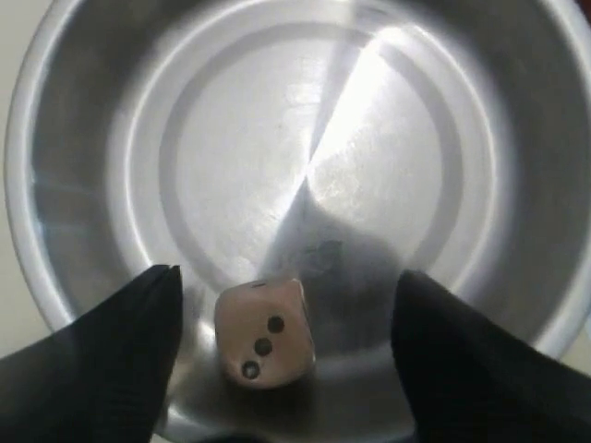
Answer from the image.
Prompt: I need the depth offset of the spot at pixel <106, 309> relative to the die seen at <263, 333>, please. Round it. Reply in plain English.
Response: Roughly -4 centimetres.

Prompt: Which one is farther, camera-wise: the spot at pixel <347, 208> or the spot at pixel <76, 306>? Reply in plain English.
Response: My answer is the spot at pixel <347, 208>.

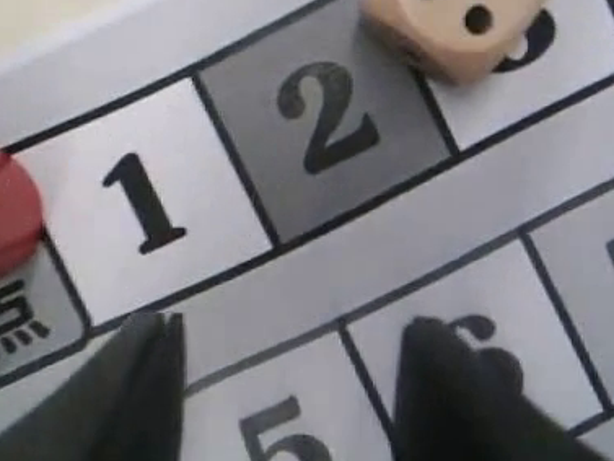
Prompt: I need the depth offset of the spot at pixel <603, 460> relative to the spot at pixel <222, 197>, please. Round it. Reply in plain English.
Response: Roughly -10 centimetres.

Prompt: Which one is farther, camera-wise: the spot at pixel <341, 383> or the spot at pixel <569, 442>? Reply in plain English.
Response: My answer is the spot at pixel <341, 383>.

